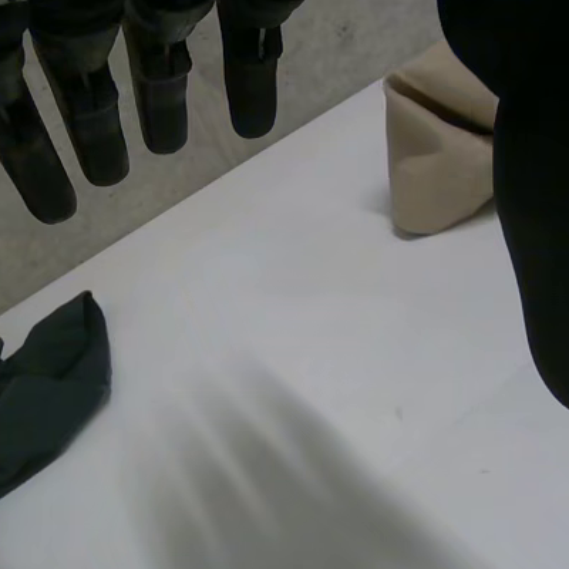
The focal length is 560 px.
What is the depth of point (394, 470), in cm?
22.6
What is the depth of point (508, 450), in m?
0.210
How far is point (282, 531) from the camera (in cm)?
22.7
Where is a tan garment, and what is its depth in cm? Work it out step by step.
Location: (441, 110)
Opposite edges: (438, 45), (448, 226)
Span in pixels = √((448 - 438)² + (226 - 45)²) = 181 px
Actual span ≈ 10.4 cm
Depth = focal length · actual span / span in pixels = 560 · 10.4 / 181 = 32.2 cm
